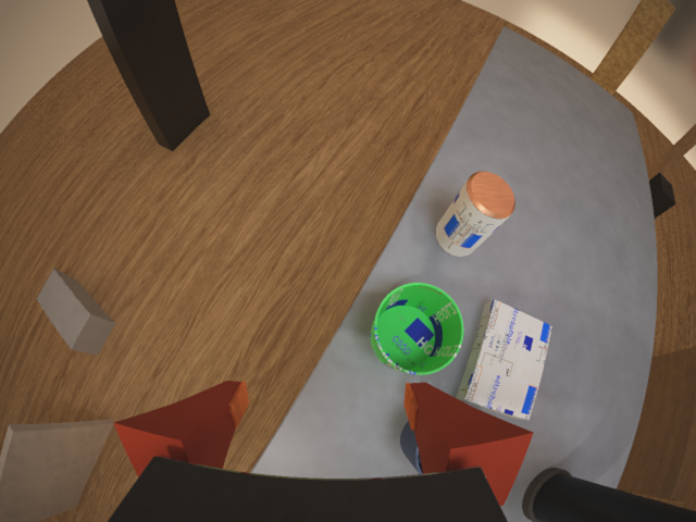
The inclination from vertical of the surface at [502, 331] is 90°.
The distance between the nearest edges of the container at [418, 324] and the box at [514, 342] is 5 centimetres.
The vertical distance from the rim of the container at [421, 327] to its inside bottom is 7 centimetres.
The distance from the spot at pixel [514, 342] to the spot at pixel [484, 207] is 18 centimetres.
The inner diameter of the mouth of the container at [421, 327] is 9 centimetres.
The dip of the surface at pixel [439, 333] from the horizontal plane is 83°.
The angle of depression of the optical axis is 68°.
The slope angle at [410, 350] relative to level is 0°.
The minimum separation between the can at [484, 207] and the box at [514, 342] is 7 centimetres.
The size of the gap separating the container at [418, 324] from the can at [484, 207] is 9 centimetres.
